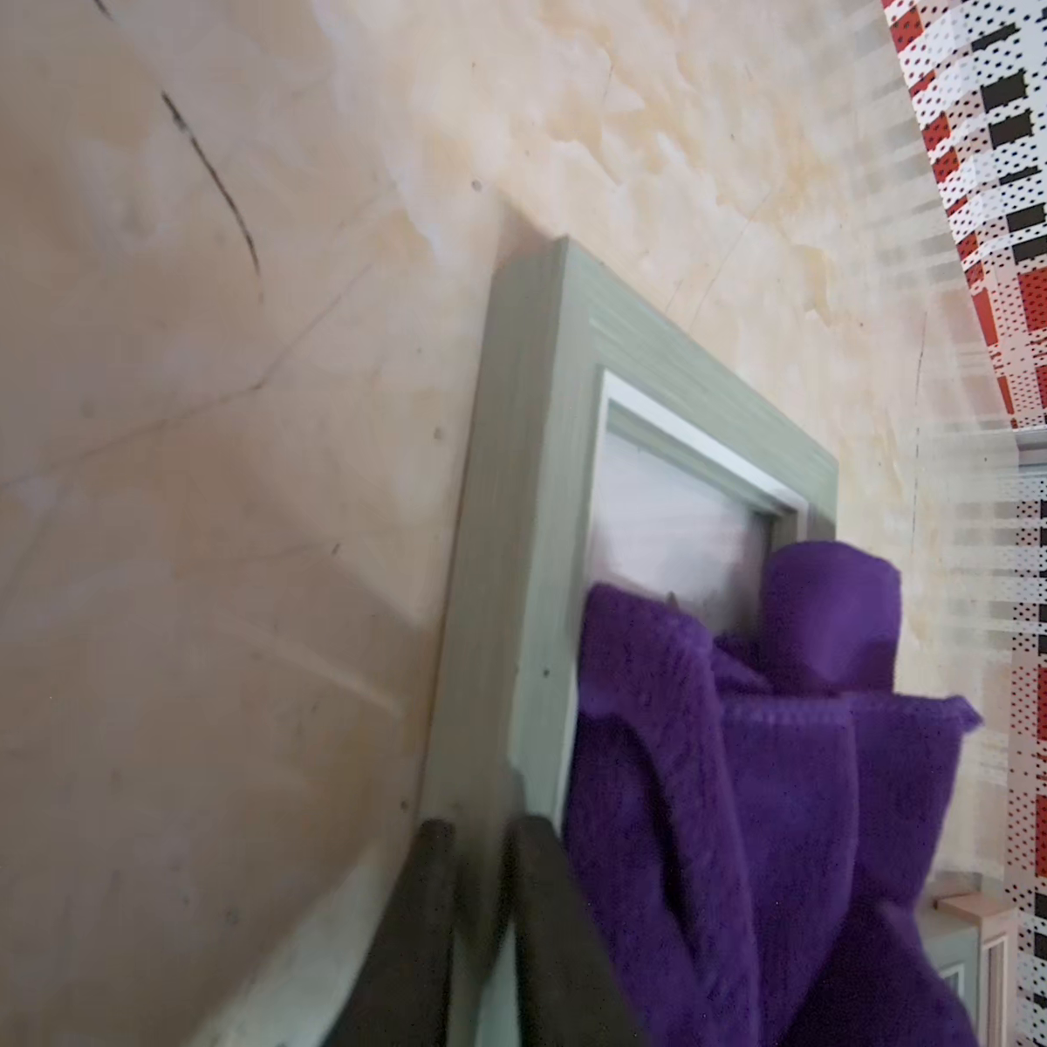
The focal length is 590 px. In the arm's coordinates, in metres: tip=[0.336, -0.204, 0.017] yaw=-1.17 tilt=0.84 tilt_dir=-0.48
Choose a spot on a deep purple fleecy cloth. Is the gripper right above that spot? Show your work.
Deep purple fleecy cloth: pixel (757, 809)
Spot straight below the gripper: (475, 848)
Gap right in the image ≈ 0.061 m
Gap up in the image ≈ -0.005 m (as if seen from straight overhead; perspective puts the point's pixel above the landing spot)
Image right, in the arm's axes = (cos(yaw), sin(yaw)) = (cos(-1.17), sin(-1.17)) = (0.390, -0.921)
Image up, in the arm's axes = (-sin(yaw), cos(yaw)) = (0.921, 0.390)
Move = gap right × image right + gap up × image up = 0.061 × (0.390, -0.921) + (-0.005) × (0.921, 0.390) = (0.019, -0.058) m
Goal = tip + move = (0.336, -0.204) + (0.019, -0.058) = (0.355, -0.262) m
Length of the move = √(0.019² + (-0.058)²) = 0.061 m
Lined up (within 0.02 m)? 0.061 ≥ 0.02, so no
